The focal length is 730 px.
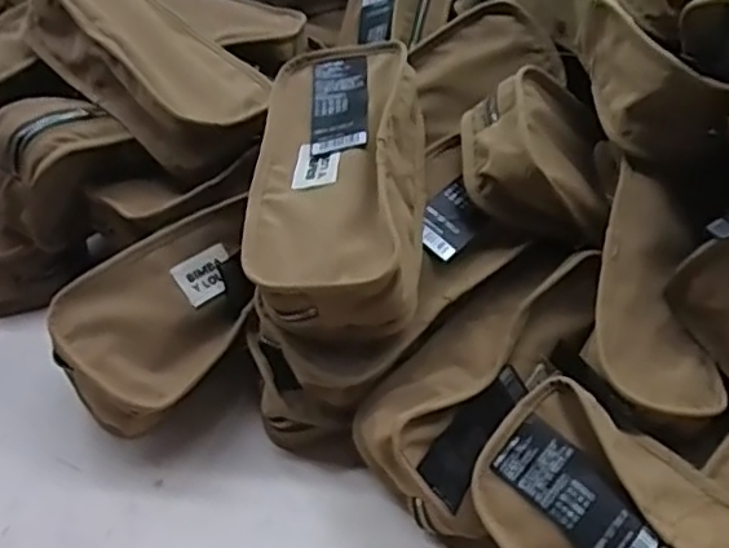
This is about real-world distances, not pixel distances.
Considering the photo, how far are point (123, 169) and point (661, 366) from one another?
1.205ft

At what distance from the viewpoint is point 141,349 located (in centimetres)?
42.1

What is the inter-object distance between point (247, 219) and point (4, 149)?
0.583 ft

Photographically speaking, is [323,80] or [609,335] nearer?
[609,335]

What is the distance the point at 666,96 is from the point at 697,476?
207 millimetres

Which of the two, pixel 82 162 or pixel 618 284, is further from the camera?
pixel 82 162

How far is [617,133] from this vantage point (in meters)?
0.423

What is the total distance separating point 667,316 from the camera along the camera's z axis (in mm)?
425

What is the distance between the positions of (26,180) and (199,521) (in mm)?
235

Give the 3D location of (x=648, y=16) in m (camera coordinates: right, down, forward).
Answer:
(0.220, -0.200, 0.565)

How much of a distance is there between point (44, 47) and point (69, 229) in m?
0.132

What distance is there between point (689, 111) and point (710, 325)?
0.124m

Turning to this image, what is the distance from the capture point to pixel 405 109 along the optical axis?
0.438 metres

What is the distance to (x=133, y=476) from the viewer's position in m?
0.434

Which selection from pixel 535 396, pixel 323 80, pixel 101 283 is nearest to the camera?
pixel 535 396

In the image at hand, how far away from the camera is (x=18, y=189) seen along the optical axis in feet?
1.524

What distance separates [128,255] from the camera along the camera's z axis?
1.392 feet

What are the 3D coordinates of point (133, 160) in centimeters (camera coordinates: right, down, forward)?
(-16.1, -7.9, 50.9)

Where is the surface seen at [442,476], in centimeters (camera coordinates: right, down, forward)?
(4.2, 10.8, 39.1)

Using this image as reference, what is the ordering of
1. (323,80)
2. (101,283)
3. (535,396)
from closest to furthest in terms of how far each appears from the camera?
(535,396) < (101,283) < (323,80)

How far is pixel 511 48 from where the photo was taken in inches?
19.19

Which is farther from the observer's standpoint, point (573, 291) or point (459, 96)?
point (459, 96)

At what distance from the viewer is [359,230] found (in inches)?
15.09
